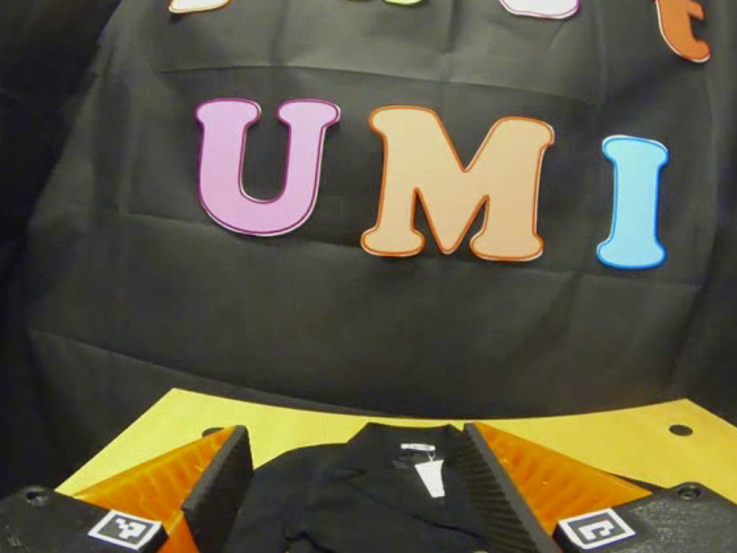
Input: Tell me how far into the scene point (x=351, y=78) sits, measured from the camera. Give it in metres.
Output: 0.710
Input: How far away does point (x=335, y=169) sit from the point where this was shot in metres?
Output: 0.732
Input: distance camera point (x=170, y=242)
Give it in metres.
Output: 0.774
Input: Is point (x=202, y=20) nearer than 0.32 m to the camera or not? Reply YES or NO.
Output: NO
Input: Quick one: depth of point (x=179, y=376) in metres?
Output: 0.799
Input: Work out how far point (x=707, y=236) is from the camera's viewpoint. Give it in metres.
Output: 0.671
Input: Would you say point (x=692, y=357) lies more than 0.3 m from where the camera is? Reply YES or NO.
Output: YES
